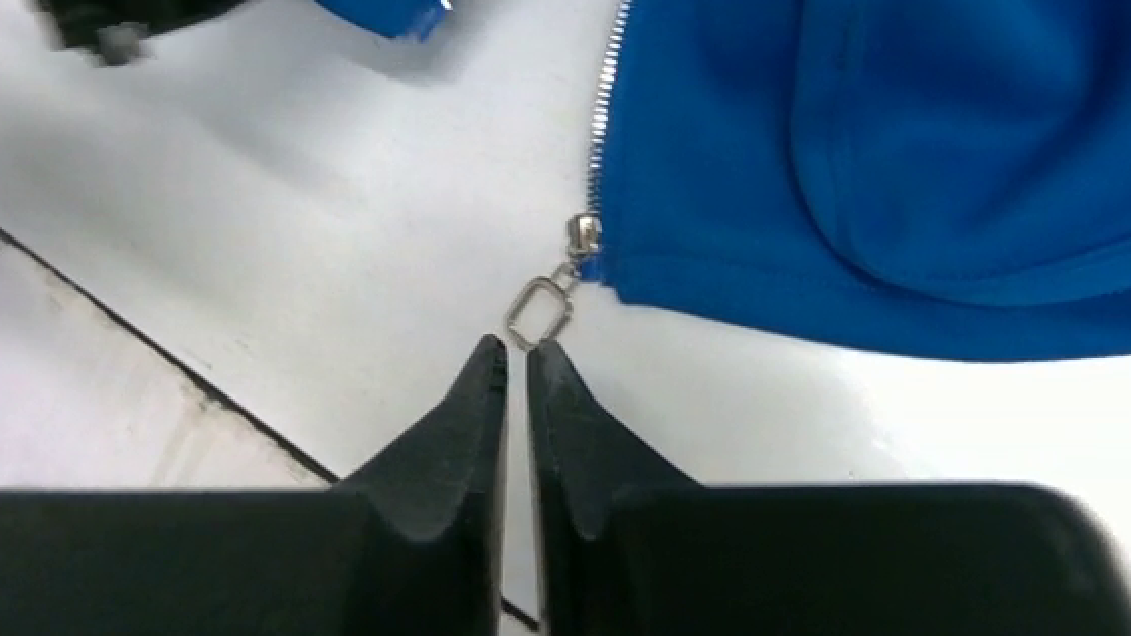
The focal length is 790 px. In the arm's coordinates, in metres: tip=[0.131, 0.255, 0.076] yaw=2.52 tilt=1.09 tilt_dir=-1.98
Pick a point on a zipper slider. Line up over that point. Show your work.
Zipper slider: at (560, 284)
Going straight down, the gripper lands at: (634, 372)
Gap right in the picture ≈ -0.021 m
Gap up in the picture ≈ 0.026 m
Picture right, in the arm's axes = (cos(yaw), sin(yaw)) = (cos(2.52), sin(2.52)) = (-0.813, 0.582)
Picture up, in the arm's axes = (-sin(yaw), cos(yaw)) = (-0.582, -0.813)
Move = gap right × picture right + gap up × picture up = -0.021 × (-0.813, 0.582) + 0.026 × (-0.582, -0.813) = (0.002, -0.033) m
New position = tip + move = (0.131, 0.255) + (0.002, -0.033) = (0.133, 0.222) m
Length of the move = √(0.002² + (-0.033)²) = 0.033 m
Lined up before the move (within 0.02 m)? 0.033 ≥ 0.02, so no
